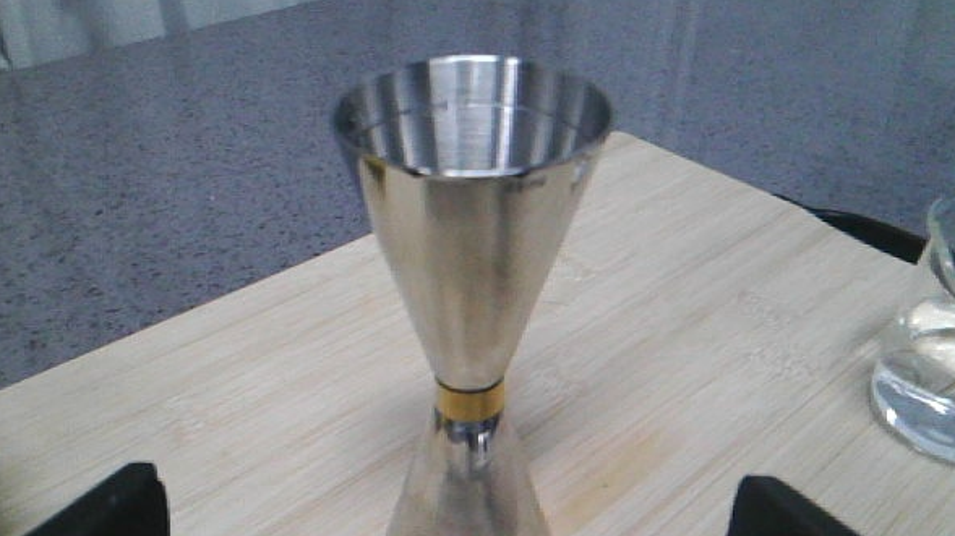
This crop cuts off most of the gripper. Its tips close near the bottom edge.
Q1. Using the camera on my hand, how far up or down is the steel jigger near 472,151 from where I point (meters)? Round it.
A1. up by 0.05

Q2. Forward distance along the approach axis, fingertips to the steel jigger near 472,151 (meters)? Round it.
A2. 0.05

